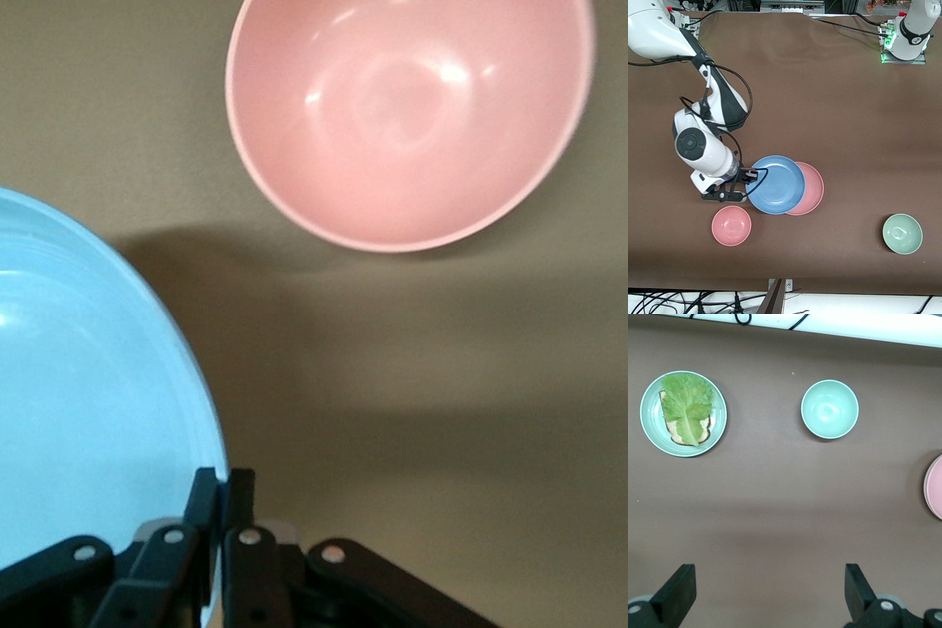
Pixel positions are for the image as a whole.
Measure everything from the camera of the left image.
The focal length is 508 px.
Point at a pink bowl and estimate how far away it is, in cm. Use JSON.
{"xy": [410, 110], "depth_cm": 23.2}
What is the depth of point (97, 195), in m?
0.278
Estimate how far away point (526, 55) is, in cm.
20.3
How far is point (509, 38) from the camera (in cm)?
20.7
